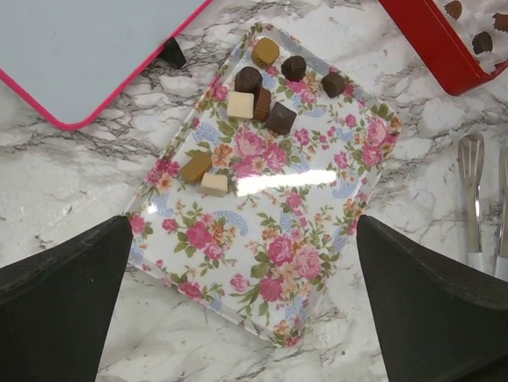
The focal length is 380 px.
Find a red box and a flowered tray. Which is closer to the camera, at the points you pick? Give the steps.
Red box: pixel (406, 1), depth: about 46.6 cm
Flowered tray: pixel (243, 249), depth: about 38.9 cm
Compare the depths: 38.9 < 46.6
Closer to the camera: flowered tray
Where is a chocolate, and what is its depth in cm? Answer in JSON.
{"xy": [294, 64], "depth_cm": 42.4}
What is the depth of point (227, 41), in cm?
42.6
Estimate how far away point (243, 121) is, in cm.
41.1
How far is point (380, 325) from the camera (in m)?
0.122
